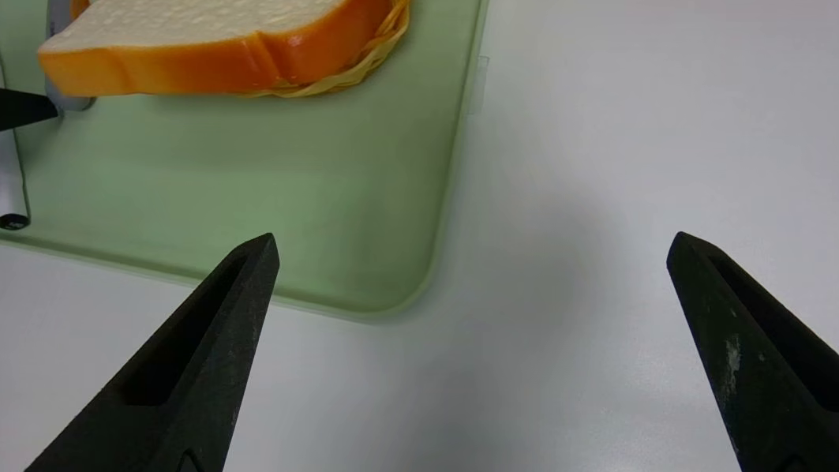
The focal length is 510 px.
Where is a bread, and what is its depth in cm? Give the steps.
Pixel: (165, 38)
Opposite edges: (47, 41), (374, 34)
Size in the image = √((374 - 47)² + (41 - 34)²) = 327 px
Real size ≈ 13.6 cm
Depth = focal length · real size / size in the image = 510 · 13.6 / 327 = 21.2 cm
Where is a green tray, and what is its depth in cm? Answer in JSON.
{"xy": [168, 176], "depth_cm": 29.2}
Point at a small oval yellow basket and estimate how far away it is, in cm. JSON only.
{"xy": [393, 28], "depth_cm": 22.5}
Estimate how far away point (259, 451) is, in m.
0.260
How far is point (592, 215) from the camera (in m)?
0.234
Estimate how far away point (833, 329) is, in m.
0.205
